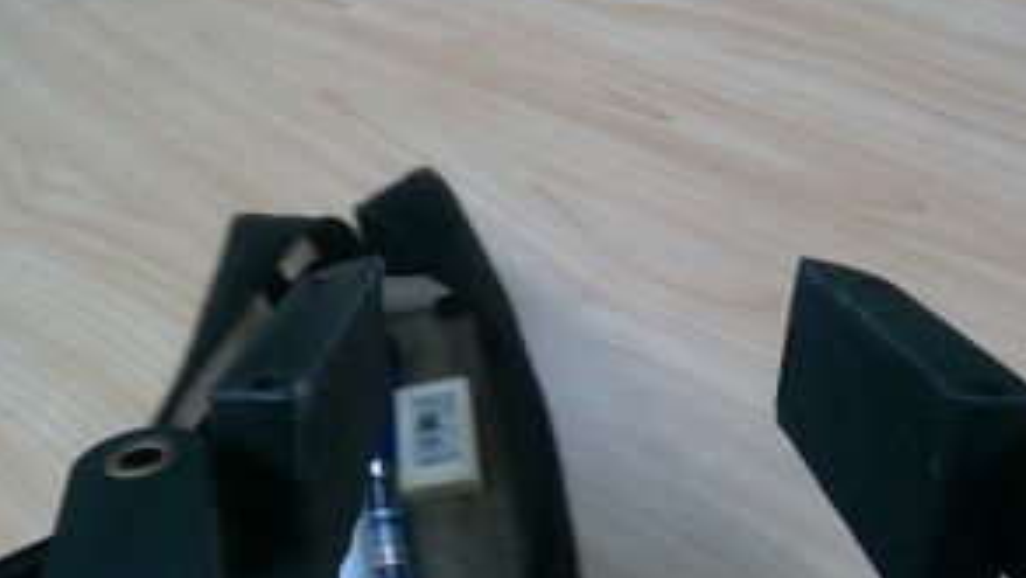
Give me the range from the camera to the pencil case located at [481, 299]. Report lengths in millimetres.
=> 176
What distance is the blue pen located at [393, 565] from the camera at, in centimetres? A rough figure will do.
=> 20
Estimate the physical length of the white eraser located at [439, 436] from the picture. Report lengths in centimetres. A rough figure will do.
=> 3
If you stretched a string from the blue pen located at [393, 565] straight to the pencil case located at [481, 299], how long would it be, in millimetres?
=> 80
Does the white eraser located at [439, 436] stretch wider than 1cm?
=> Yep
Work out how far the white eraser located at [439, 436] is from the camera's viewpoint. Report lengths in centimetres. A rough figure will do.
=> 22
